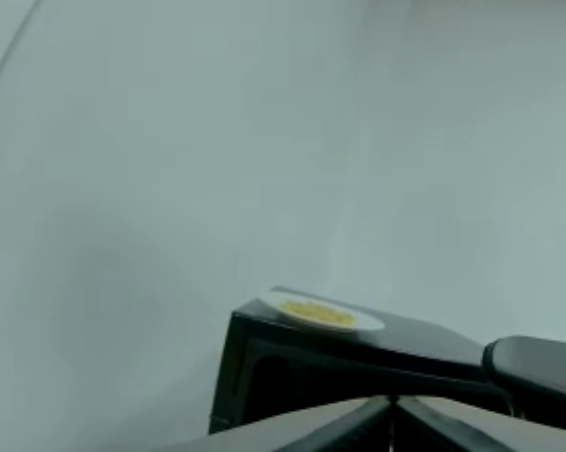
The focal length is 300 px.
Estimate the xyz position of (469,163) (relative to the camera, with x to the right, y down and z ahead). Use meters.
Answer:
(0.614, -0.228, 0.894)

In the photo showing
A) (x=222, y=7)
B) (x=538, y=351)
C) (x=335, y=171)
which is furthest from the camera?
(x=335, y=171)

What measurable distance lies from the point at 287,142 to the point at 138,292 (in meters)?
0.571

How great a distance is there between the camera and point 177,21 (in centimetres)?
58.0

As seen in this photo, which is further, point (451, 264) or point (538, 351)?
point (451, 264)

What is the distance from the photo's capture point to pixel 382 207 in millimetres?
1017

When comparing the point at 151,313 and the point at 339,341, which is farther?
the point at 151,313

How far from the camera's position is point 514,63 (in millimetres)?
872

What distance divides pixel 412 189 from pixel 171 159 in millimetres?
740

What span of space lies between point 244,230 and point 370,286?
0.454m

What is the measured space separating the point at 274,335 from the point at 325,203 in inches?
33.68

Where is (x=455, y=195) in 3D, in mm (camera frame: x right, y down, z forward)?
(559, -111, 898)

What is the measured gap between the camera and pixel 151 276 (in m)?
0.653

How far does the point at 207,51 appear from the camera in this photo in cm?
65.6

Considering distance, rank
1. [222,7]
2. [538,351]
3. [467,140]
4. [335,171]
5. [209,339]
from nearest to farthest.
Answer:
[538,351] → [222,7] → [209,339] → [467,140] → [335,171]

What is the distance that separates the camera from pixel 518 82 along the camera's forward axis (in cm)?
85.4

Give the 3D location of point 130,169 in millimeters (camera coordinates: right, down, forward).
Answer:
(-288, -106, 589)

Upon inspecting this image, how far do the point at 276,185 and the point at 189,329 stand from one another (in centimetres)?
46.1

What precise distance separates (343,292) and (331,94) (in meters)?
0.713

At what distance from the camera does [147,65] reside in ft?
1.849

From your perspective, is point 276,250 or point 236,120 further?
point 276,250

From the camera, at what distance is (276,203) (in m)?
0.942

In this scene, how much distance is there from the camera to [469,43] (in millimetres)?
976
